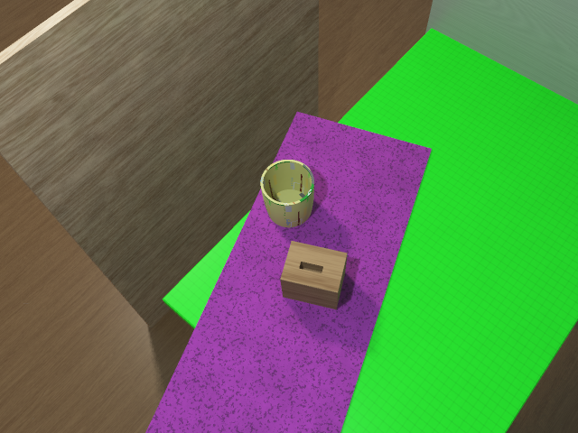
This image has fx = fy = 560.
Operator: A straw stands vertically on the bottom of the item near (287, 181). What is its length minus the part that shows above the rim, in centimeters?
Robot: roughly 8.5 cm
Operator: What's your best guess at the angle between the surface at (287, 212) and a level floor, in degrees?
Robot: roughly 89 degrees
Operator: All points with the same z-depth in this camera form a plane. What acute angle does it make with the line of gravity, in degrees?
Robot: roughly 61 degrees
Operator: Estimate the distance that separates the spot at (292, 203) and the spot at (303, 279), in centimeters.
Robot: roughly 13.0 cm
